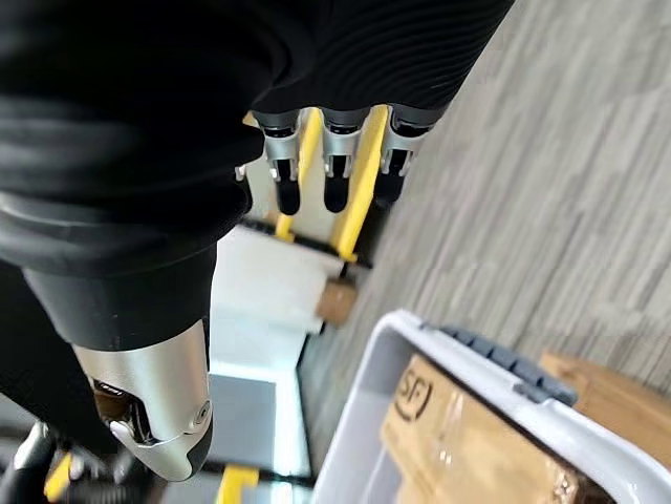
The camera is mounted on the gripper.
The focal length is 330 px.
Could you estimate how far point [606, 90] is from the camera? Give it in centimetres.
~68.3 centimetres
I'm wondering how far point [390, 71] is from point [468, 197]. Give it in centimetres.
~108.3 centimetres
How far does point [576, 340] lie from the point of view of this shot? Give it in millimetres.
~638 millimetres
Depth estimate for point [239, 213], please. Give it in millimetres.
~66 millimetres
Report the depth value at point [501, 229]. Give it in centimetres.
~87.8 centimetres
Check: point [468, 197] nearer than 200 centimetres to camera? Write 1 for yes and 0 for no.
1
